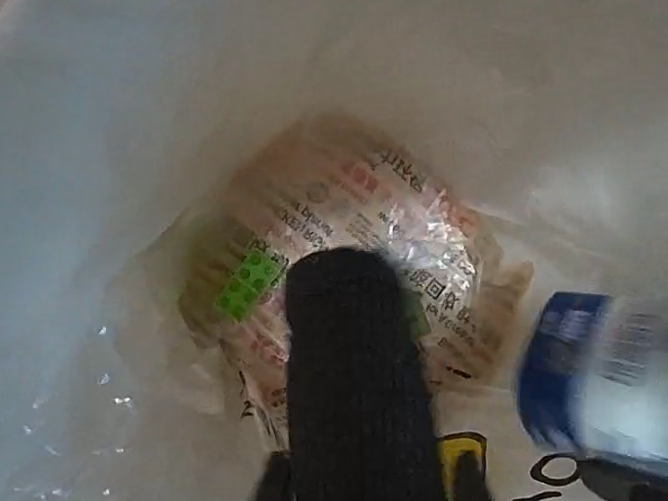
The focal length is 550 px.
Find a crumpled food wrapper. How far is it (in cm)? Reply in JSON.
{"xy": [373, 205], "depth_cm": 35.4}
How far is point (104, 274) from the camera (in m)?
0.145
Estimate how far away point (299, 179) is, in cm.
33.7
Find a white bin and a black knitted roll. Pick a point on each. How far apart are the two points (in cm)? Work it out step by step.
White bin: at (211, 34), depth ≈ 11.7 cm
Black knitted roll: at (364, 439), depth ≈ 9.6 cm
Difference in the image plane ≈ 10.0 cm
Depth difference = 11.7 - 9.6 = 2.1 cm
Total distance = sqrt(difference in the image plane^2 + depth difference^2) = sqrt(10.0^2 + 2.1^2) = 10.2 cm
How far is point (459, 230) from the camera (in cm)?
36.2
